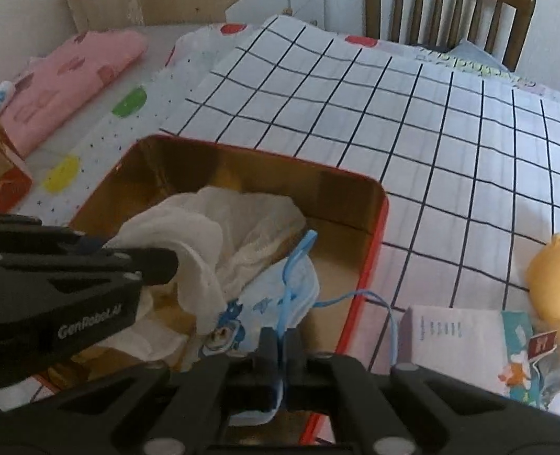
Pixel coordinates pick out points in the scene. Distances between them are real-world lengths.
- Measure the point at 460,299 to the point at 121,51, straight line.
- Roughly 49.5 cm
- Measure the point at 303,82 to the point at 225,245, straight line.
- Roughly 24.1 cm
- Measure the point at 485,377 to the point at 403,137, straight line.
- Roughly 22.8 cm
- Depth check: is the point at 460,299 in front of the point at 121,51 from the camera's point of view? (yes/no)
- Yes
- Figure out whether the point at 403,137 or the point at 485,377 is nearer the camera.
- The point at 485,377
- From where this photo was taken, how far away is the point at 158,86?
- Roughly 43.3 cm
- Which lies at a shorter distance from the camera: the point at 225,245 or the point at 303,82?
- The point at 225,245
